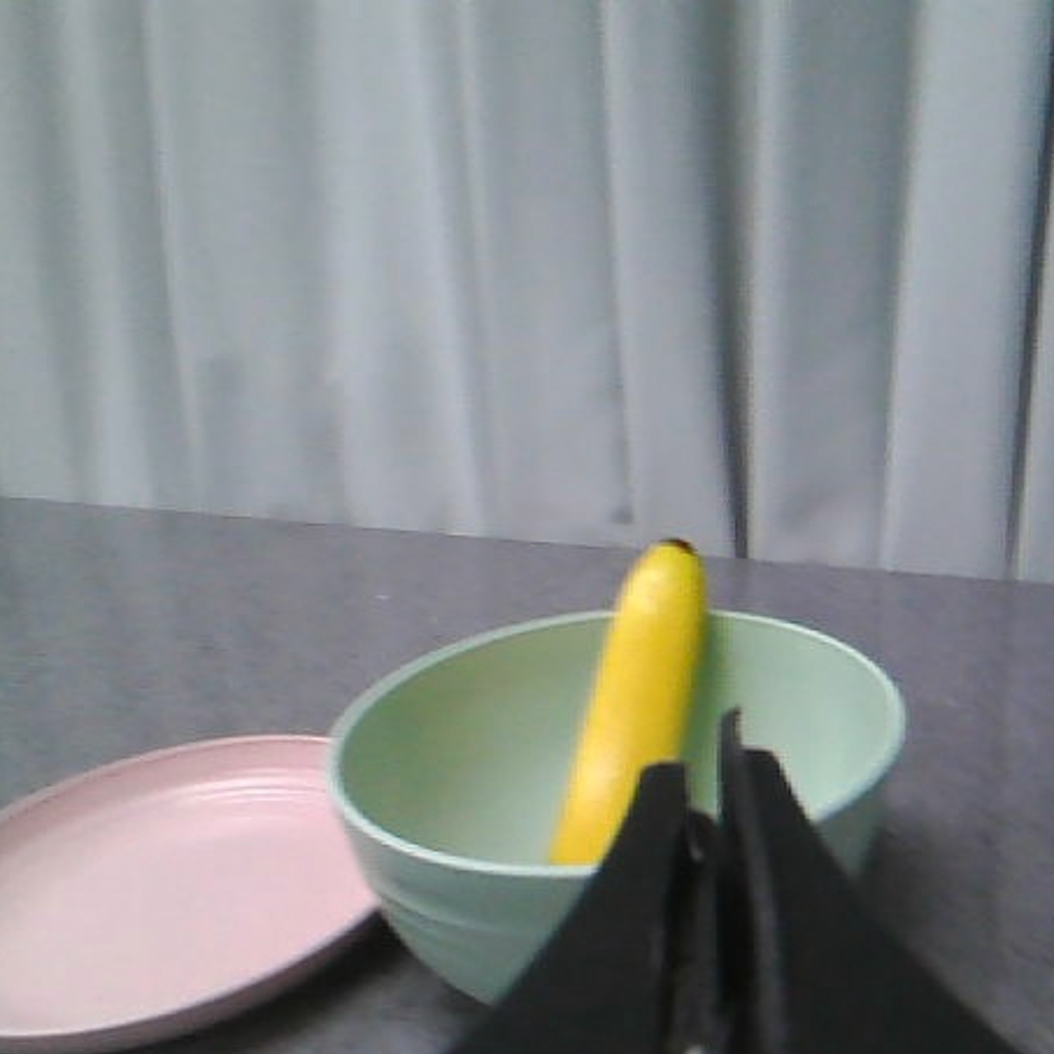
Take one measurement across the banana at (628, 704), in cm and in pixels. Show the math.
Physical size ≈ 3.9 cm
Endpoints: (591, 695), (688, 720)
Apparent size = √((688 − 591)² + (720 − 695)²) = 100 px
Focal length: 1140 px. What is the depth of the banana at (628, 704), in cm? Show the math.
Depth = focal length × physical size / apparent size = 1140 × 3.9 / 100 = 44.5 cm
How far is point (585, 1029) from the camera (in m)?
0.07
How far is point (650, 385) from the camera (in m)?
0.83
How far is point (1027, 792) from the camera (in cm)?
52.7
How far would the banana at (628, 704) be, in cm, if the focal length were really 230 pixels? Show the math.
Depth = focal length × physical size / apparent size = 230 × 3.9 / 100 = 9.0 cm
